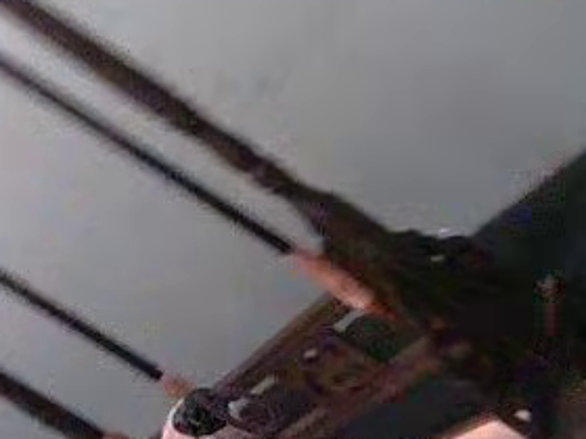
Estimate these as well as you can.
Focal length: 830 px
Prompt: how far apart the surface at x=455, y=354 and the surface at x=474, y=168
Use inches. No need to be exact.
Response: About 8 in.

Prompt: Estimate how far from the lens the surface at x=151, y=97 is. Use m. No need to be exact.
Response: About 0.31 m.

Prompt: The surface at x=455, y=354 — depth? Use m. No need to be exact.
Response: About 0.33 m.

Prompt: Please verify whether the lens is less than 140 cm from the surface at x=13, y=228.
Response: Yes.

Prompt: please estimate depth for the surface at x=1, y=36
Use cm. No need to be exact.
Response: About 51 cm.

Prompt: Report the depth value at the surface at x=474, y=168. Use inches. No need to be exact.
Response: About 20 in.

